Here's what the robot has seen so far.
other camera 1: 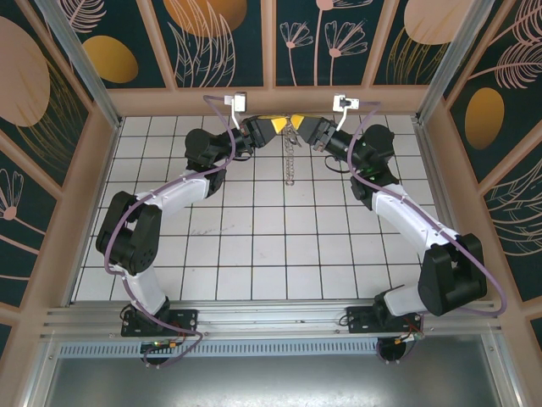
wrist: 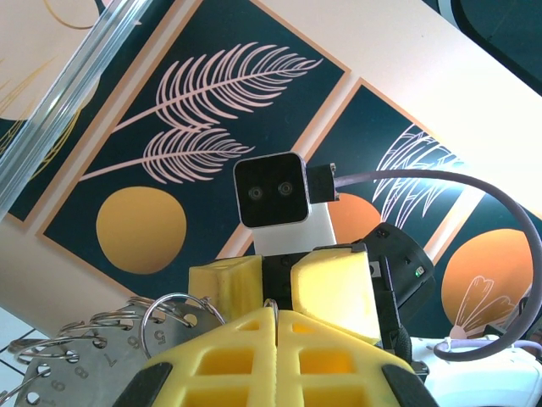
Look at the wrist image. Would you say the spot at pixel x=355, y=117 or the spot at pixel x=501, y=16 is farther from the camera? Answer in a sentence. Checking the spot at pixel x=355, y=117 against the spot at pixel x=501, y=16, the farther from the camera turns out to be the spot at pixel x=501, y=16.
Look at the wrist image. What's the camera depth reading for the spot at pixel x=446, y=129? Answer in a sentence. The distance from the camera to the spot at pixel x=446, y=129 is 0.694 m.
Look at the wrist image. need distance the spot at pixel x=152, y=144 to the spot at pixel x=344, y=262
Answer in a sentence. The spot at pixel x=344, y=262 lies at a distance from the spot at pixel x=152, y=144 of about 0.615 m.
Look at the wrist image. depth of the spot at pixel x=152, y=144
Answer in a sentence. In camera coordinates, the spot at pixel x=152, y=144 has a depth of 0.660 m.
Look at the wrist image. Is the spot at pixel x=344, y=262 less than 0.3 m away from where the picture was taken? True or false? true
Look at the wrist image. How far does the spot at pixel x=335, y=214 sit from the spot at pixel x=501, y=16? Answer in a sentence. The direct distance between the spot at pixel x=501, y=16 and the spot at pixel x=335, y=214 works out to 2.121 m.
